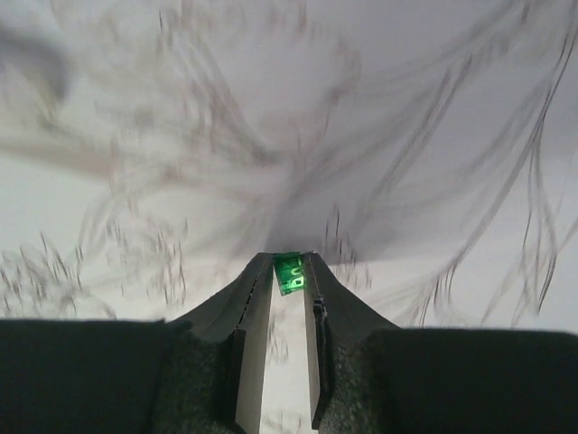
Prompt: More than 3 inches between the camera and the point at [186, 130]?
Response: yes

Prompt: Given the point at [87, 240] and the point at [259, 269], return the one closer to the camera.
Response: point at [259, 269]

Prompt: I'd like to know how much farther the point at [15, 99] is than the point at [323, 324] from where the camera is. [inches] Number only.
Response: 2.2

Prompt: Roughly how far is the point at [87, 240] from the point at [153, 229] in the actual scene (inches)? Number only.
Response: 1.2

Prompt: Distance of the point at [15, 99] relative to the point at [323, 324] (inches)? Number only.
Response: 5.6

